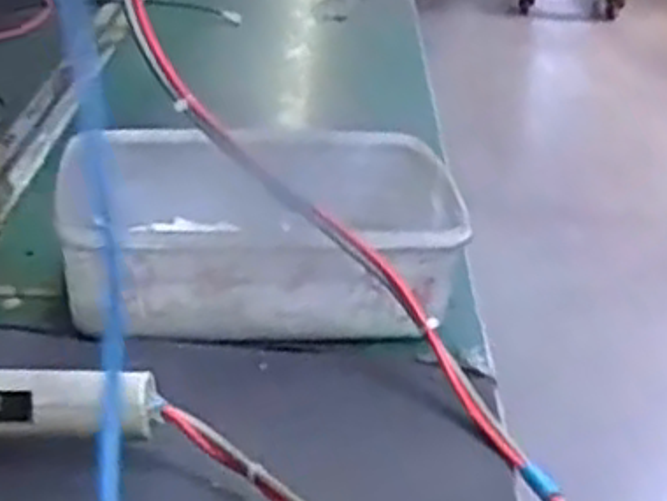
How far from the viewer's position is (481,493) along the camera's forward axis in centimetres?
53.5

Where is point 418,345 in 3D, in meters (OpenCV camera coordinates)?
(0.045, 0.051, 0.649)

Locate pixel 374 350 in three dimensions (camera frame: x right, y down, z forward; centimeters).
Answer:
(2.2, 5.4, 64.6)

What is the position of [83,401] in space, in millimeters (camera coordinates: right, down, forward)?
(-109, 66, 515)

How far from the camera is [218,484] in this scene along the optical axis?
0.522 metres

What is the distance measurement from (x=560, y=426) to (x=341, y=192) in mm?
1512

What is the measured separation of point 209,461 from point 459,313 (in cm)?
21.3

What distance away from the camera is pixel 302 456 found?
0.566 meters

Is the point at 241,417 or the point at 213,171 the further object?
the point at 213,171

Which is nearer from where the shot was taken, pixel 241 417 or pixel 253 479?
pixel 253 479

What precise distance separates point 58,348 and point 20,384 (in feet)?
0.360

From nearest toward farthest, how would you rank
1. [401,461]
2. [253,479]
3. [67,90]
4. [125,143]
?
[253,479]
[401,461]
[125,143]
[67,90]

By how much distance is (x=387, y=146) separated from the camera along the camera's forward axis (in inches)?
29.47

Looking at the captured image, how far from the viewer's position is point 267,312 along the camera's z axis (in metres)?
0.634

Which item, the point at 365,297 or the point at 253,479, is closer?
the point at 253,479

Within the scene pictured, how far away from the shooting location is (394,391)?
0.619 metres

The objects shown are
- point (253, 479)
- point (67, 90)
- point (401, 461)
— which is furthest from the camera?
point (67, 90)

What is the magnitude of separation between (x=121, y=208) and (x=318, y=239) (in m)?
0.181

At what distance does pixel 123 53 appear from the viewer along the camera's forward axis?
113.0cm

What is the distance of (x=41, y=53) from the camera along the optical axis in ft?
3.978

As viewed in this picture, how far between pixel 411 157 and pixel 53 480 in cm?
32.5

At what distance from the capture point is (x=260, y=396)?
0.607 metres

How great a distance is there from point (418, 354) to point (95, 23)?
0.718 meters
